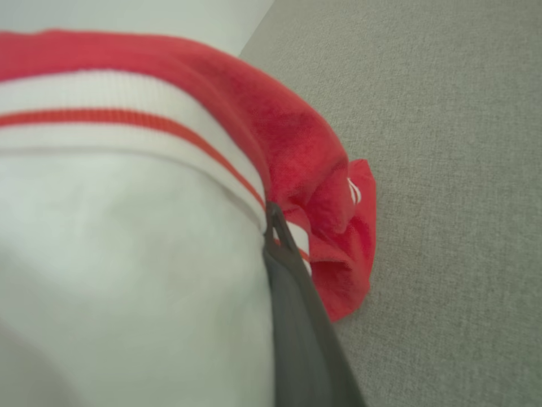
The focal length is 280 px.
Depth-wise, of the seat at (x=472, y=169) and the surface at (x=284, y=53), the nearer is the seat at (x=472, y=169).
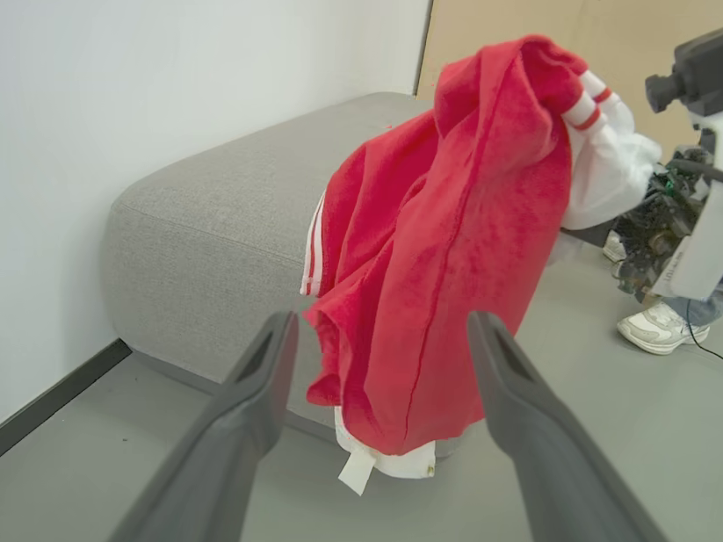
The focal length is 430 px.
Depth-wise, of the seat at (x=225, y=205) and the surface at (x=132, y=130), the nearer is the seat at (x=225, y=205).
